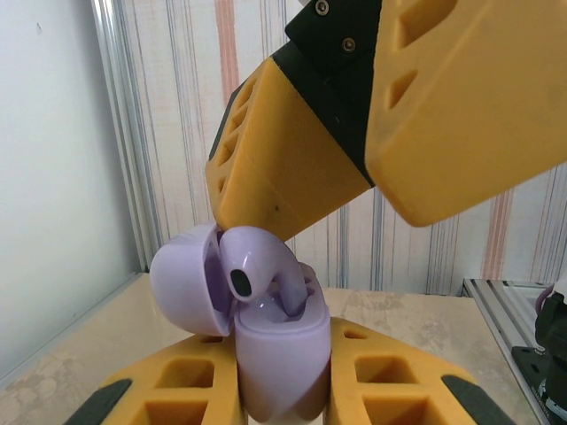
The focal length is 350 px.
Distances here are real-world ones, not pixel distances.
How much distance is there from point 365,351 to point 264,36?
2.292ft

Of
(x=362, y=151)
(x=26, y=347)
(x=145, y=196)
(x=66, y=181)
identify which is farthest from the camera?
(x=145, y=196)

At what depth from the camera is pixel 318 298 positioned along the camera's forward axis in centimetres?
7.5

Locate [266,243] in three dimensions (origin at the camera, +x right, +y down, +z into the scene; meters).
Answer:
(-0.003, 0.007, 0.071)

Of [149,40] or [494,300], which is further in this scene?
[149,40]

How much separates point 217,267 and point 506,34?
0.061 metres

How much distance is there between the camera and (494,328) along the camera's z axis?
0.559 m

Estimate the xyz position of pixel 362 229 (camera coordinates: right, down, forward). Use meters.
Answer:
(0.175, 0.041, 0.730)

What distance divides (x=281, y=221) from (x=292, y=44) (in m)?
0.069

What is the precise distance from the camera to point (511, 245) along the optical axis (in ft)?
2.199

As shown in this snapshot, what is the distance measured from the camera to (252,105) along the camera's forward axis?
0.104 m

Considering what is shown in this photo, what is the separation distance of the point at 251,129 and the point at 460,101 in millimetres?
63

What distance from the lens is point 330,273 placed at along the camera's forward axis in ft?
2.545

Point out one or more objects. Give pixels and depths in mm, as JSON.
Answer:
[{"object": "upright purple charging case", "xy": [279, 353], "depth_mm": 63}, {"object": "purple earbud", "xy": [252, 261], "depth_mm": 67}]

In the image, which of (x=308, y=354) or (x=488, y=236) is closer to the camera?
(x=308, y=354)

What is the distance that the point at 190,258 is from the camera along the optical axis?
0.066m

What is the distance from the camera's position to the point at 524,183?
633mm

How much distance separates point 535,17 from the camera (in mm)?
45
